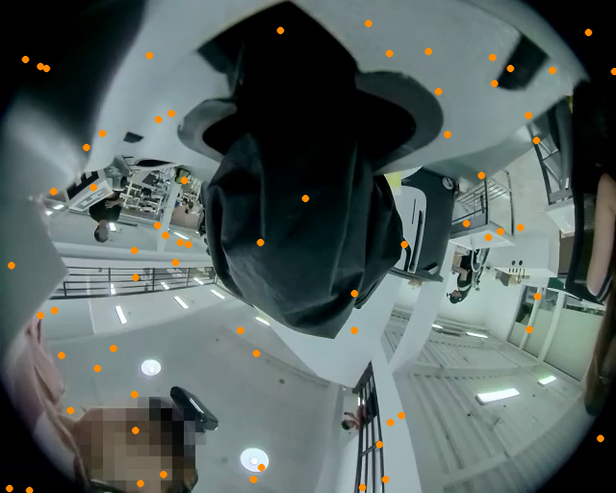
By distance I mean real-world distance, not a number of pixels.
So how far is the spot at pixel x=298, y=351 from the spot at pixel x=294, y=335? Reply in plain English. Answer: The distance of the spot at pixel x=298, y=351 from the spot at pixel x=294, y=335 is about 39 centimetres.
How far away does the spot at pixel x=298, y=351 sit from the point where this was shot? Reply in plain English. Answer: The spot at pixel x=298, y=351 sits 276 centimetres from the camera.
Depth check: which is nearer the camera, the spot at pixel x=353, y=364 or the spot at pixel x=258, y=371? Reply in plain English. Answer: Comparing how far the spot at pixel x=353, y=364 and the spot at pixel x=258, y=371 are from the camera, the nearer is the spot at pixel x=353, y=364.
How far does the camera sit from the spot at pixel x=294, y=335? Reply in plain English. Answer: The distance from the camera to the spot at pixel x=294, y=335 is 280 centimetres.
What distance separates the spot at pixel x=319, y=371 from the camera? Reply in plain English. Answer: The distance between the lens and the spot at pixel x=319, y=371 is 261 centimetres.
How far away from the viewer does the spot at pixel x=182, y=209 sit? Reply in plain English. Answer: Measured from the camera, the spot at pixel x=182, y=209 is 519 centimetres away.
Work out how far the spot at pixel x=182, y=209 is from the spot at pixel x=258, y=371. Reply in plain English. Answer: A string stretched from the spot at pixel x=182, y=209 to the spot at pixel x=258, y=371 would measure 735 centimetres.
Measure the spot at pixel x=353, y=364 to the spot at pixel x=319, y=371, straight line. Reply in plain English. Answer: The straight-line distance between the spot at pixel x=353, y=364 and the spot at pixel x=319, y=371 is 75 centimetres.
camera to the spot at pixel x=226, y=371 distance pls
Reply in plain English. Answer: The range from the camera to the spot at pixel x=226, y=371 is 369 centimetres.
